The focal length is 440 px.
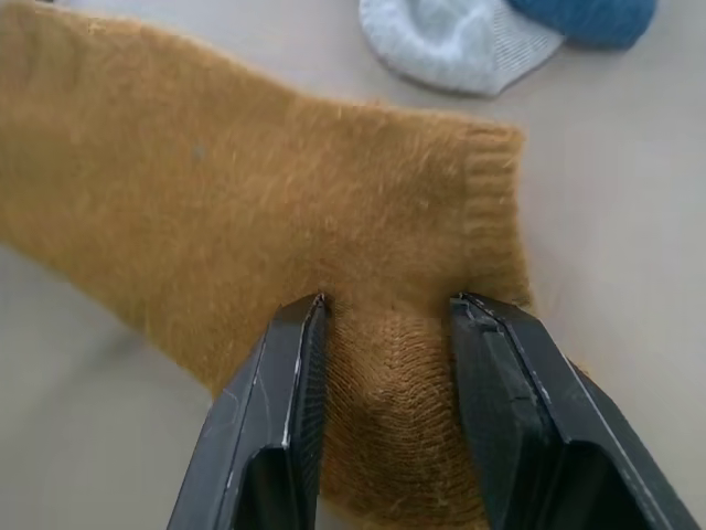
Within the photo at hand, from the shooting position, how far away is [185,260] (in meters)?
0.103

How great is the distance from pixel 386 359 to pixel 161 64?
9.6 centimetres

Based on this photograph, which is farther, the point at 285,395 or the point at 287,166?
the point at 287,166

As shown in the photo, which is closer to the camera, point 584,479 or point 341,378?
point 584,479

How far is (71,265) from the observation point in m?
0.107

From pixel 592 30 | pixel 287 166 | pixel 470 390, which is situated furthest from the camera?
pixel 592 30

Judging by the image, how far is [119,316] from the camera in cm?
10.3

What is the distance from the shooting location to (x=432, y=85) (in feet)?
0.485

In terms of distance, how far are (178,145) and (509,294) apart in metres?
0.088

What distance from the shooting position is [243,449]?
57 mm

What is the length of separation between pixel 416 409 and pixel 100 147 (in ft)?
0.336

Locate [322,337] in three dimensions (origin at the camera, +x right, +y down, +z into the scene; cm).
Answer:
(-0.5, 1.4, 8.7)

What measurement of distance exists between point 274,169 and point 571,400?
0.257 feet

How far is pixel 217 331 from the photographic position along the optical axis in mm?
98

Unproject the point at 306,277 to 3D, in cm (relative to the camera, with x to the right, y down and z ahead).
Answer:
(-0.9, 0.3, 9.9)

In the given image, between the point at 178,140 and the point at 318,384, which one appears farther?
the point at 178,140

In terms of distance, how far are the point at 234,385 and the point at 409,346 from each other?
39mm

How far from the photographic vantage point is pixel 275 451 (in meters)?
0.057

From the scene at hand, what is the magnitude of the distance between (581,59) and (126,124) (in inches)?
5.94

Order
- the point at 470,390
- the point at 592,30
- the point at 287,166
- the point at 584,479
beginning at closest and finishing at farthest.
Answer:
the point at 584,479, the point at 470,390, the point at 287,166, the point at 592,30

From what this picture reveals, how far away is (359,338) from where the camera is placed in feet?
0.306

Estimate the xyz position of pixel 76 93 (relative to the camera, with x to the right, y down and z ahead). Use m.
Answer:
(-0.073, -0.046, 0.116)

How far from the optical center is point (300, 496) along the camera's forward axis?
61 mm
